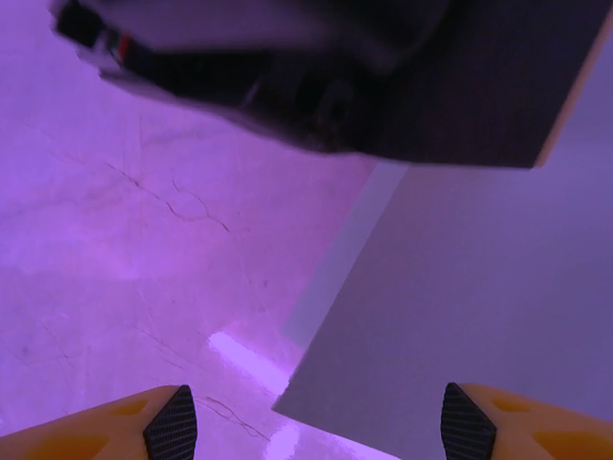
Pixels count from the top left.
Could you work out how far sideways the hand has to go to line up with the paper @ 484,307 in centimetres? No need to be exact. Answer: Close to 5 cm to the right.
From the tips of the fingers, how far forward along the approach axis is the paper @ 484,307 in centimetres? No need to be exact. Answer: Around 5 cm to go.
